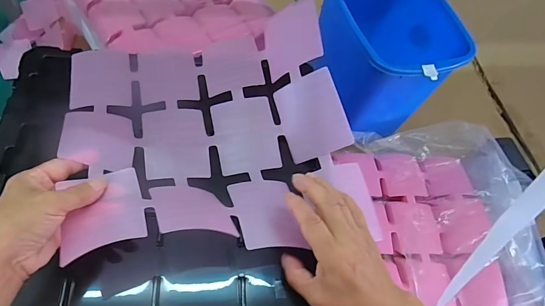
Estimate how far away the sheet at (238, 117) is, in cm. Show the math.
Opposite edges: (59, 138), (354, 138)
Real size ≈ 31.8 cm
Size in pixels = 354 - 59 = 295 px
Focal length ≈ 360 px
Distance = focal length × real size / size in pixels = 360 × 31.8 / 295 = 38.8 cm
